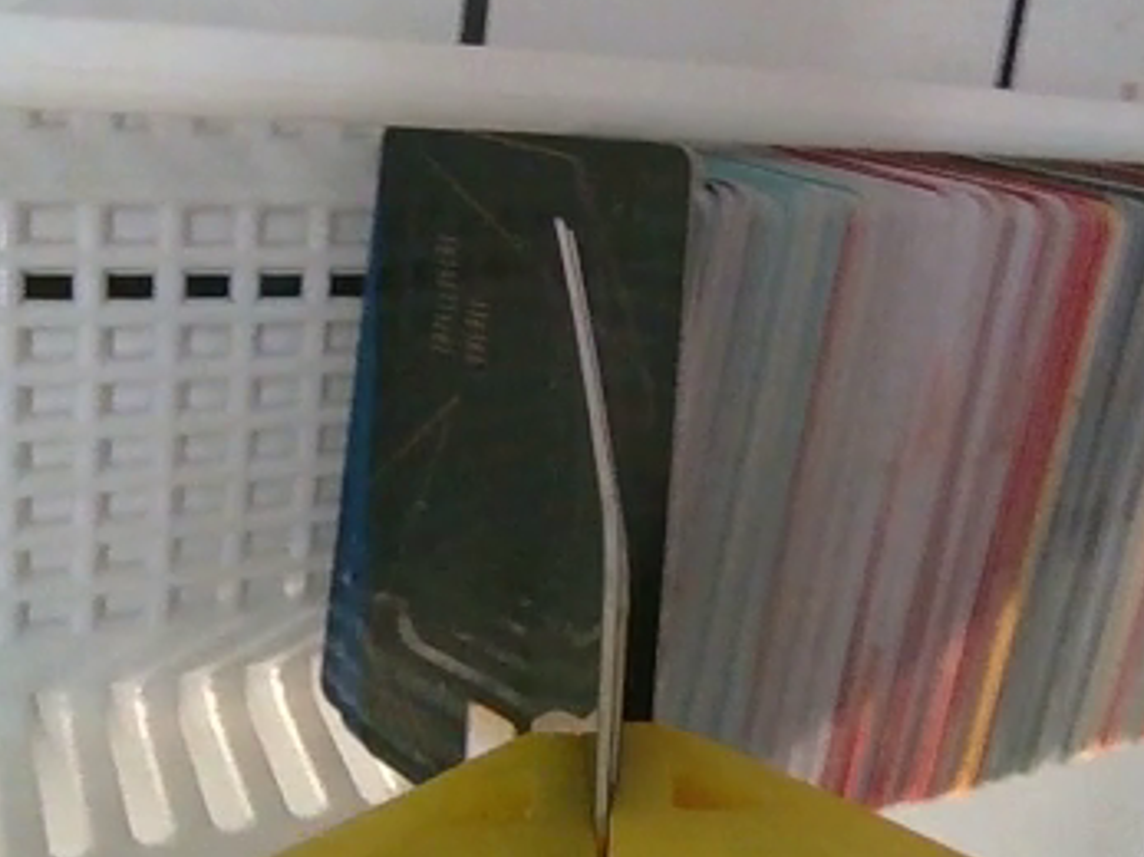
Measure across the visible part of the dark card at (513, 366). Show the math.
Actual span ≈ 5.9 cm
Endpoints: (485, 706), (533, 135)
Apparent span = √((533 − 485)² + (706 − 135)²) = 573 px
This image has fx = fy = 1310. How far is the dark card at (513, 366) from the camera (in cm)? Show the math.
Distance from the camera = focal length × actual span ÷ apparent span = 1310 × 5.9 ÷ 573 = 13.5 cm
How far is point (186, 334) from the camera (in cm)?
16.7
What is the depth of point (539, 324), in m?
0.128
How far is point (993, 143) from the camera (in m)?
0.169
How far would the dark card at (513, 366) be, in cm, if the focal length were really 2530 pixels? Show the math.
Distance from the camera = focal length × actual span ÷ apparent span = 2530 × 5.9 ÷ 573 = 26.1 cm
